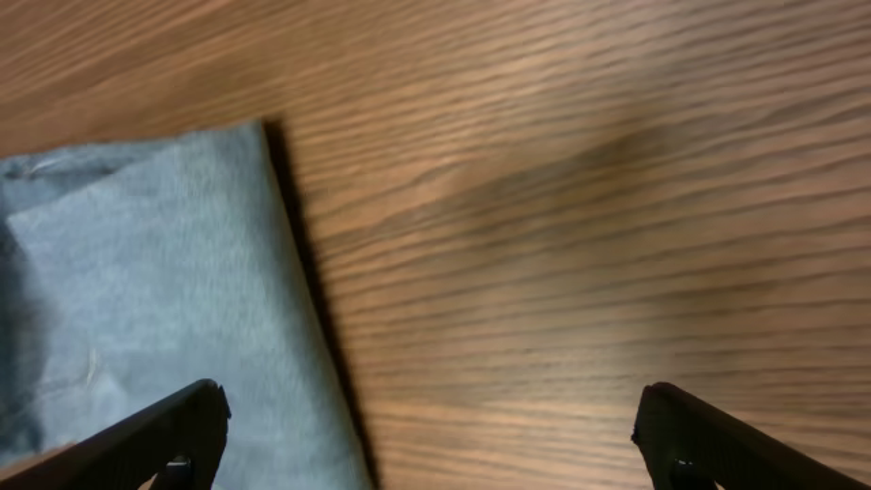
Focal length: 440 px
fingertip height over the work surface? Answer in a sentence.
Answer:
The drop is 11.1 centimetres.
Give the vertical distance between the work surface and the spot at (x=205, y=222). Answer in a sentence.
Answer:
It's 2.8 centimetres up.
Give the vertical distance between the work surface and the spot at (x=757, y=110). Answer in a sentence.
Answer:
It's 0.0 centimetres up.
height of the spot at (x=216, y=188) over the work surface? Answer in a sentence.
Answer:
It's 2.8 centimetres up.
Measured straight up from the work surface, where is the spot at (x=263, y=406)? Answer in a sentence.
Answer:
Its height is 2.6 centimetres.
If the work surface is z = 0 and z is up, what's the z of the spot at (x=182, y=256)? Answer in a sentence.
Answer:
It's 2.9 centimetres up.
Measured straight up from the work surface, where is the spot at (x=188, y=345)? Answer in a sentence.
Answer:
Its height is 2.7 centimetres.
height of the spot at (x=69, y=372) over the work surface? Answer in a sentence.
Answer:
Its height is 1.5 centimetres.
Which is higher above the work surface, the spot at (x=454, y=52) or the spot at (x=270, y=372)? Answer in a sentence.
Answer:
The spot at (x=270, y=372) is higher.
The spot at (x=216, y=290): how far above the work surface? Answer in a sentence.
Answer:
Its height is 2.8 centimetres.
